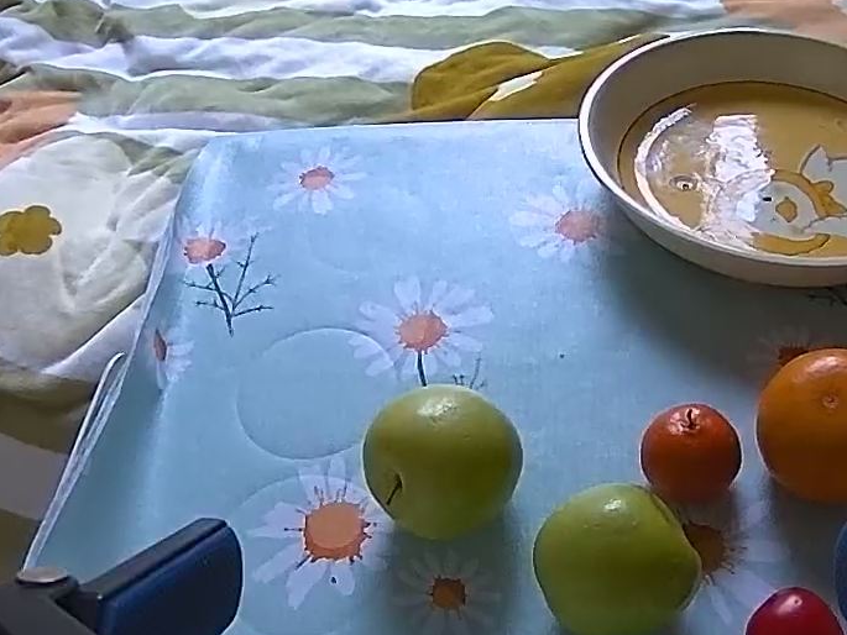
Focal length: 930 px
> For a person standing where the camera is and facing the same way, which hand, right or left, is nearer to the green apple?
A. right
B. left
A. right
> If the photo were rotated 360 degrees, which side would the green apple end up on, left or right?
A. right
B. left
A. right
